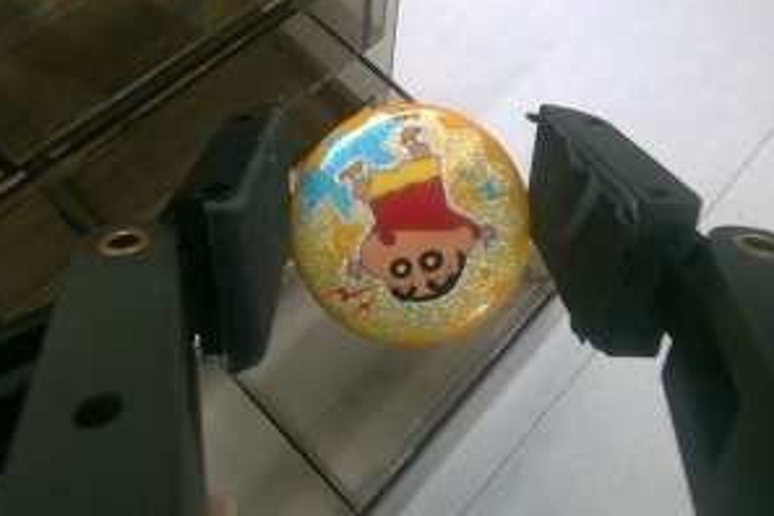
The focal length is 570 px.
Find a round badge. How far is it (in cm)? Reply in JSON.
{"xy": [407, 196], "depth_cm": 9.4}
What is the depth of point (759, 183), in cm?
16.7
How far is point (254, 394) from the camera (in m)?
0.14
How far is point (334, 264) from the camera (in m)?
0.09
